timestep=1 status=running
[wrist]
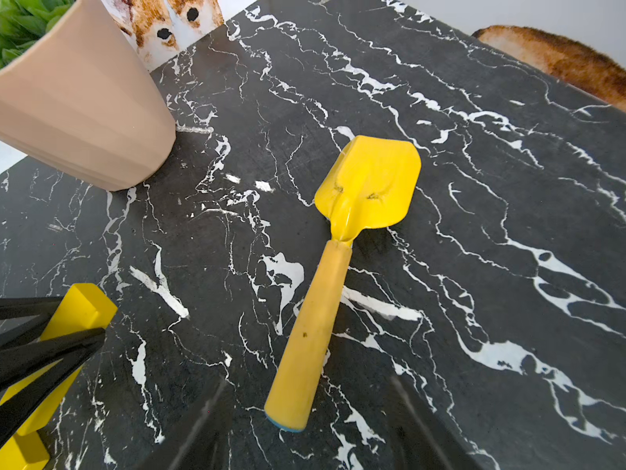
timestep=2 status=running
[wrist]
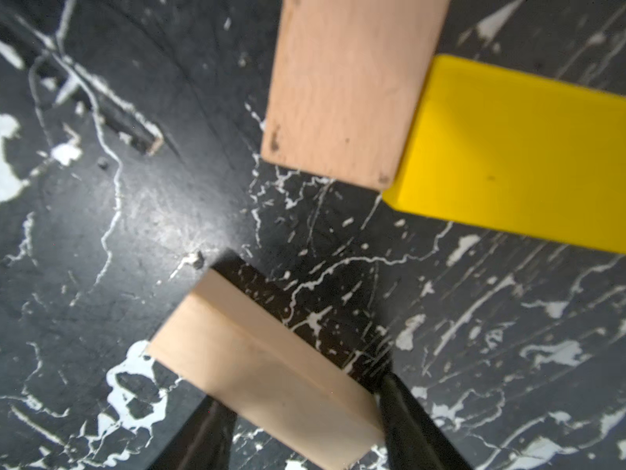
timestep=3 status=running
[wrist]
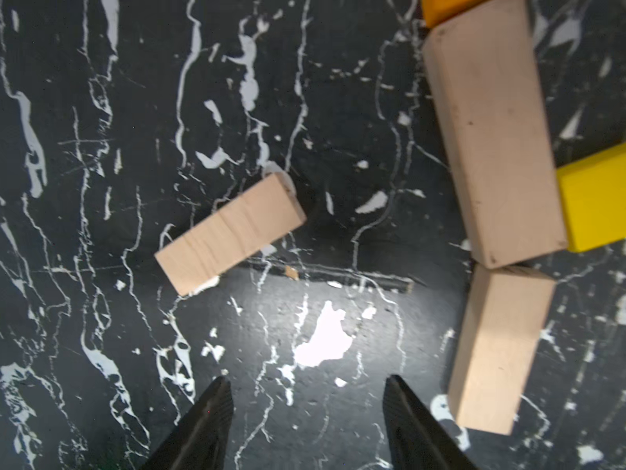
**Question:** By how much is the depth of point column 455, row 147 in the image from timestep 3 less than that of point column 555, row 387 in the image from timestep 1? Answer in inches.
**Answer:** 1.3 inches

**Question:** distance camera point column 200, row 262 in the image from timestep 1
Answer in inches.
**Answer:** 8.6 inches

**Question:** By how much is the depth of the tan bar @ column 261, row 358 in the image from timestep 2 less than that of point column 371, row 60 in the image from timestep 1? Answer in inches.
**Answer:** 7.8 inches

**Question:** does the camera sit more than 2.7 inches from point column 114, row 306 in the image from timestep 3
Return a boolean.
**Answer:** true

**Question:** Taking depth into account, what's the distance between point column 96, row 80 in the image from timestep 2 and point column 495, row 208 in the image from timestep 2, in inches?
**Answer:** 3.9 inches

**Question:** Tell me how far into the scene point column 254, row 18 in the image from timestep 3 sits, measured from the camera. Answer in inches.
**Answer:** 4.5 inches

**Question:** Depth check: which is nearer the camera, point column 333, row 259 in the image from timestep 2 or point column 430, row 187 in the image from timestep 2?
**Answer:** point column 430, row 187 in the image from timestep 2

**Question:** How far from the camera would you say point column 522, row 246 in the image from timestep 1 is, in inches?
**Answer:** 6.6 inches

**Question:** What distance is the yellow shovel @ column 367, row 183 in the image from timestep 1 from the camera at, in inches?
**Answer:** 7.1 inches

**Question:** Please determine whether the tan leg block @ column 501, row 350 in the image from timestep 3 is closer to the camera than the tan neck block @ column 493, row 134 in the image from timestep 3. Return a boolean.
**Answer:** false

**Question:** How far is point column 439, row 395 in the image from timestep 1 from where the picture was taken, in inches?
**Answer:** 5.8 inches

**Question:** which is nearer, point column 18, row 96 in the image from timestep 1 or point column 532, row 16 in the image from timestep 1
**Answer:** point column 18, row 96 in the image from timestep 1

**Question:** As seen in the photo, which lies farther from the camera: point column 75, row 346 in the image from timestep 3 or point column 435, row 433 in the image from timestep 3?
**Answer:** point column 75, row 346 in the image from timestep 3

